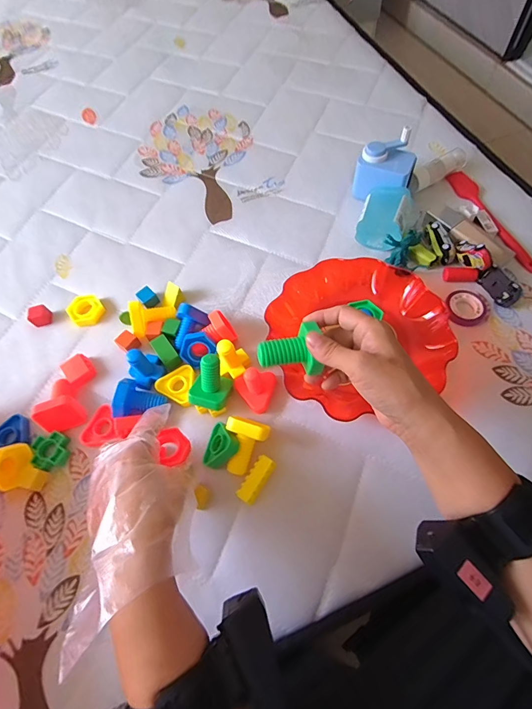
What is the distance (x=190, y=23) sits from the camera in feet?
2.620

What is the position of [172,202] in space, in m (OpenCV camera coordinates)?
(-0.146, -0.239, 0.586)

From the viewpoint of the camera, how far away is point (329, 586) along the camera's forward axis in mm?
366

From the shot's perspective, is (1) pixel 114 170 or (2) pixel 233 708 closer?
(2) pixel 233 708

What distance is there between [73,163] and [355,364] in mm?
626

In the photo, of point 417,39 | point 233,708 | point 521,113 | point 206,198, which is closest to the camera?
point 233,708

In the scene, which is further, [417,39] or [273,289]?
[417,39]

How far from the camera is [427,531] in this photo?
269 mm

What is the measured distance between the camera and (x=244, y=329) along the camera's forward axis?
0.491m

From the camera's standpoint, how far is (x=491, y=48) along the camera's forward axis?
3.790 feet

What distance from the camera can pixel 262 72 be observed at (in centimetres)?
70.6

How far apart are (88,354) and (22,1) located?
978 mm

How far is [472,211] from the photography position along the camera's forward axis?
0.516 metres

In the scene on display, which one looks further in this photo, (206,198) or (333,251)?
(206,198)

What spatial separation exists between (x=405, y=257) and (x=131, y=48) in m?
0.749

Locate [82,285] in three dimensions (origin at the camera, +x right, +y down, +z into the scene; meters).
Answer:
(-0.255, -0.097, 0.529)

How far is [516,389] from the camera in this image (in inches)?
16.39

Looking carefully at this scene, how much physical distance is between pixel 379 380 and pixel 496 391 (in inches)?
8.96

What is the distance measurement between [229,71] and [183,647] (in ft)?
2.896

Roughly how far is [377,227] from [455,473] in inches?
13.71

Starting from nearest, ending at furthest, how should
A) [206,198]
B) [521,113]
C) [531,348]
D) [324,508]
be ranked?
1. [324,508]
2. [531,348]
3. [206,198]
4. [521,113]

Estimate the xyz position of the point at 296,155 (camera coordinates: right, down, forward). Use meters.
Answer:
(0.051, -0.333, 0.610)

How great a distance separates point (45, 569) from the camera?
381 mm
